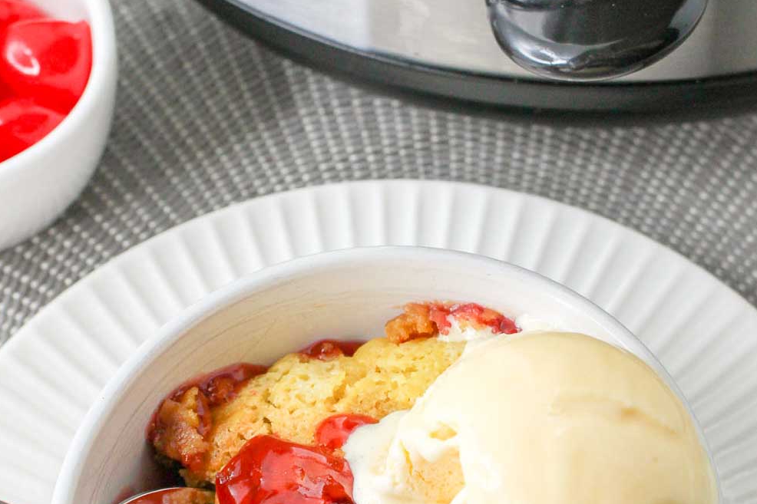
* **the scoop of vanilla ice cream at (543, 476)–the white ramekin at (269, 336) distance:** 7 cm
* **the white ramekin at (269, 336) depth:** 40 cm
